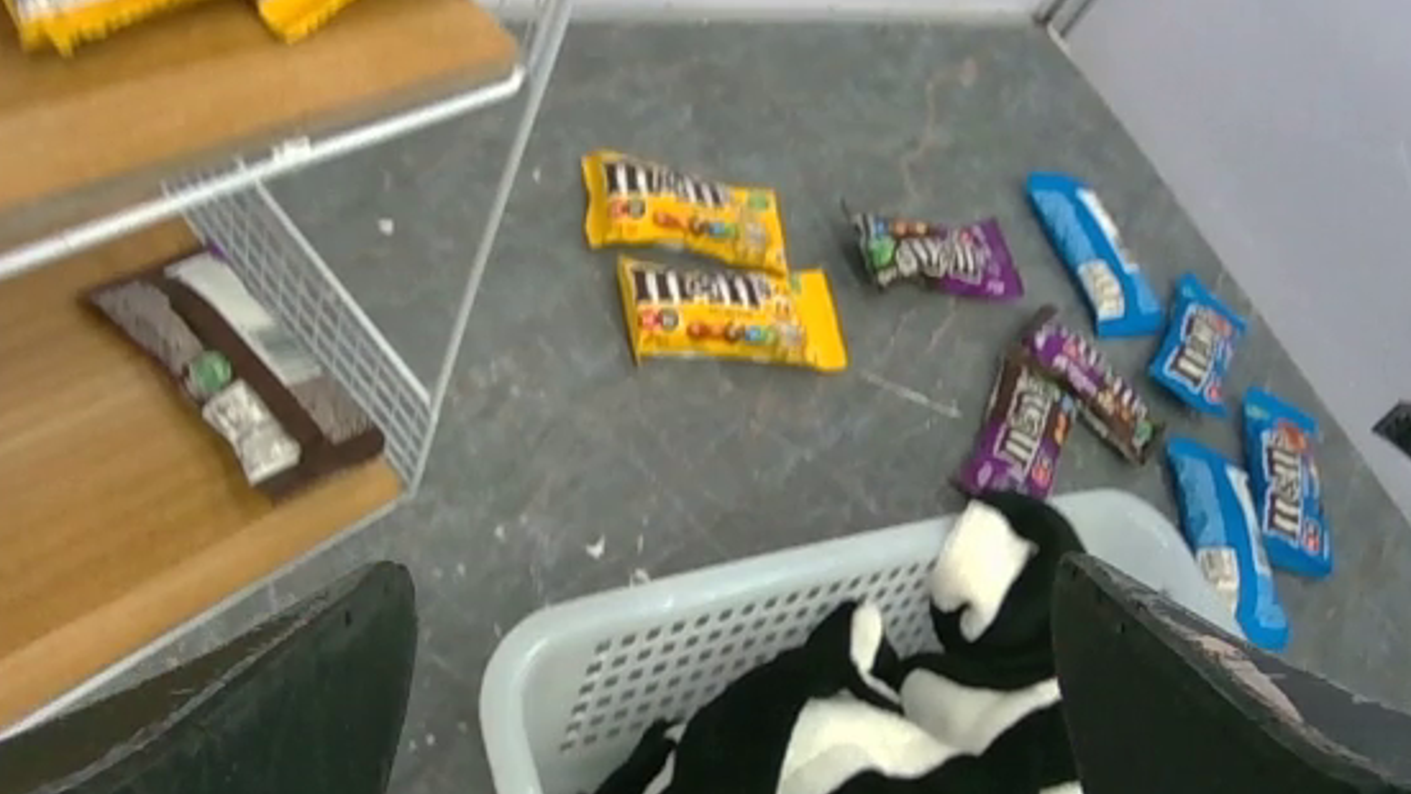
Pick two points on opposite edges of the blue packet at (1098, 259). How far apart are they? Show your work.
Physical span ≈ 13.1 cm
Edges: (1057, 176), (1136, 334)
Span in pixels = √((1136 − 1057)² + (334 − 176)²) = 177 px
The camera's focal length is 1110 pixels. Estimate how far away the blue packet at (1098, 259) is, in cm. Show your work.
Distance from the camera = focal length × physical span ÷ span in pixels = 1110 × 13.1 ÷ 177 = 82.2 cm
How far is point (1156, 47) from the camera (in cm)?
93.4
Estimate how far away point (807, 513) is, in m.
0.583
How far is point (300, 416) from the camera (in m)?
0.457
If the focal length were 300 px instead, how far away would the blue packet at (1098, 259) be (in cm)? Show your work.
Distance from the camera = focal length × physical span ÷ span in pixels = 300 × 13.1 ÷ 177 = 22.2 cm
